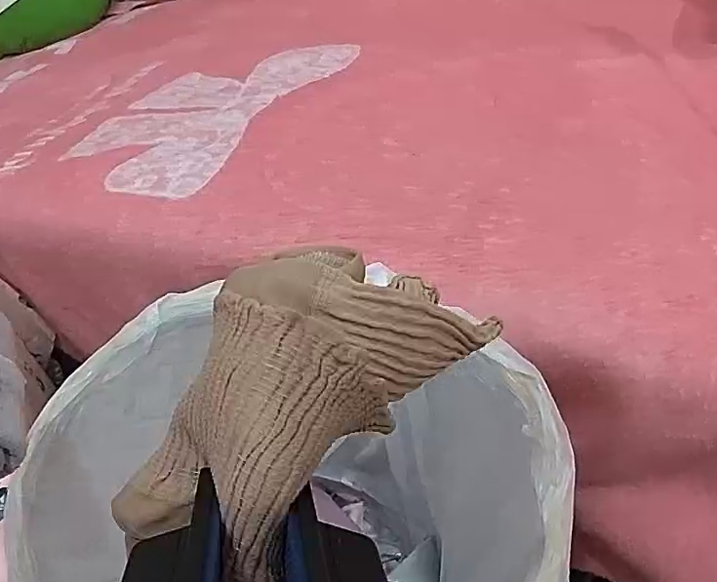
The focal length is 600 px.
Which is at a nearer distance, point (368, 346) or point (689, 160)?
point (368, 346)

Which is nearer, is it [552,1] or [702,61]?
[702,61]

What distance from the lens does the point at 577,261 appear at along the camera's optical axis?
29.3 centimetres

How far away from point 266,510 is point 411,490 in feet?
0.981

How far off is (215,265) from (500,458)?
206 millimetres

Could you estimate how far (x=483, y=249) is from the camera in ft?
1.026

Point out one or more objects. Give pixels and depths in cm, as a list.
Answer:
- bin bag (483, 467): 30.2 cm
- beige sock (298, 371): 10.7 cm

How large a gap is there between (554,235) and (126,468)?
0.271 metres

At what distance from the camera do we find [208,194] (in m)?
0.406

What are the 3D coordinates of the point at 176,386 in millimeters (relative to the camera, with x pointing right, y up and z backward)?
(-104, -55, -333)

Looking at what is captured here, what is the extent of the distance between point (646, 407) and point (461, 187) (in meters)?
0.168

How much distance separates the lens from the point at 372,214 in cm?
35.2

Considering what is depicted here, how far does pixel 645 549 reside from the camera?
0.913ft

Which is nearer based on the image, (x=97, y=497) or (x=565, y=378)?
(x=565, y=378)

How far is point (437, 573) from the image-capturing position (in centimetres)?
36.9

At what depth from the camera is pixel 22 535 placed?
0.710ft

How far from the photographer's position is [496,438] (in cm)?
28.6

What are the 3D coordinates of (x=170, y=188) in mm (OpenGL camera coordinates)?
(-135, 77, -424)
